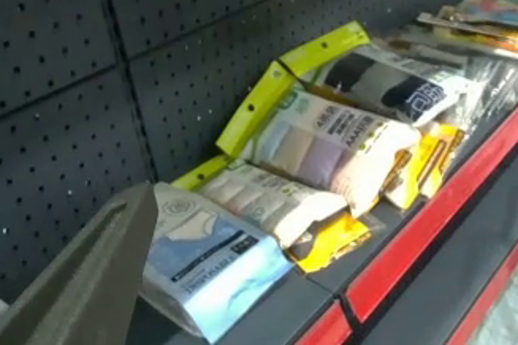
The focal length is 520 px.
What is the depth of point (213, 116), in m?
0.719
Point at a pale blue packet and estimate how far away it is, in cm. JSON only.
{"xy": [209, 261], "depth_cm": 51.4}
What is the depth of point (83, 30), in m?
0.536
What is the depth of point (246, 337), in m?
0.506
